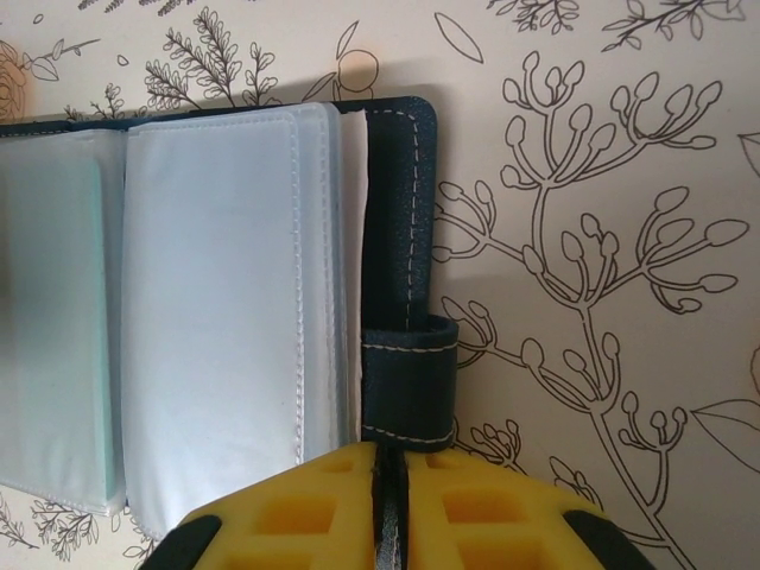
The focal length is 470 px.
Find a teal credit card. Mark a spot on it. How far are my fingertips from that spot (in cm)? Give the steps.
Where the fingertips would meet: pixel (389, 461), depth ~ 9.3 cm
Teal credit card: pixel (59, 321), depth ~ 12.0 cm
Ahead = object depth - fingertip depth = 12.0 - 9.3 = 2.7 cm
Right of the fingertips ~ -8.6 cm
Down from the fingertips ~ -2.6 cm
Distance = sqrt(ahead**2 + right**2 + down**2) = sqrt(2.7**2 + (-8.6)**2 + (-2.6)**2) = 9.4 cm
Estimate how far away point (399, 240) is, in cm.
8.8
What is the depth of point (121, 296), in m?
0.111
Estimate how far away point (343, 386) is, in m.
0.086
